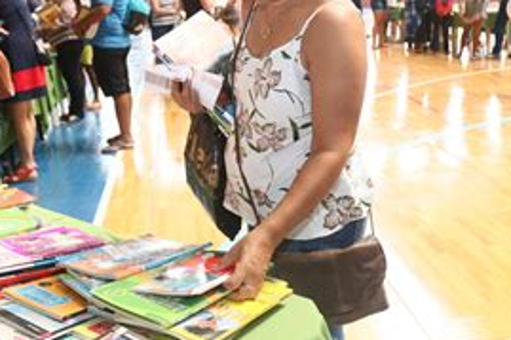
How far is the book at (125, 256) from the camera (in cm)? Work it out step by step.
Endpoints: (59, 264), (208, 245)
Physical size ≈ 28.5 cm
Size in pixels = √((208 − 59)² + (264 − 245)²) = 150 px
Focal length ≈ 690 px
Depth = focal length × physical size ÷ size in pixels = 690 × 28.5 ÷ 150 = 131.1 cm
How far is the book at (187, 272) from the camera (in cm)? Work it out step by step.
Endpoints: (133, 289), (222, 256)
Physical size ≈ 16.0 cm
Size in pixels = √((222 − 133)² + (289 − 256)²) = 95 px
Depth = focal length × physical size ÷ size in pixels = 690 × 16.0 ÷ 95 = 116.2 cm
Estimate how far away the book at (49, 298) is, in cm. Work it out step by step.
Endpoints: (13, 285), (82, 313)
Physical size ≈ 13.0 cm
Size in pixels = √((82 − 13)² + (313 − 285)²) = 74 px
Depth = focal length × physical size ÷ size in pixels = 690 × 13.0 ÷ 74 = 121.2 cm
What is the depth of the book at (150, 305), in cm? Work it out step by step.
Endpoints: (93, 293), (223, 294)
Physical size ≈ 20.8 cm
Size in pixels = √((223 − 93)² + (294 − 293)²) = 130 px
Depth = focal length × physical size ÷ size in pixels = 690 × 20.8 ÷ 130 = 110.4 cm
